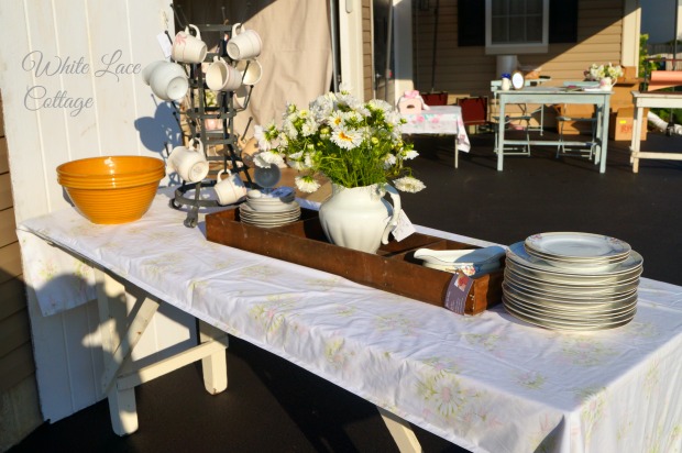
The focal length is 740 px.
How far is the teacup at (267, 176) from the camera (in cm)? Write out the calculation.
Endpoints: (253, 176), (281, 176)
Physical size ≈ 8.8 cm
Apparent size = 281 − 253 = 28 px
Distance from the camera = focal length × physical size / apparent size = 740 × 8.8 / 28 = 232.6 cm
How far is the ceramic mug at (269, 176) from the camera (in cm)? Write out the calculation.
Endpoints: (253, 176), (281, 176)
Physical size ≈ 8.8 cm
Apparent size = 281 − 253 = 28 px
Distance from the camera = focal length × physical size / apparent size = 740 × 8.8 / 28 = 232.6 cm
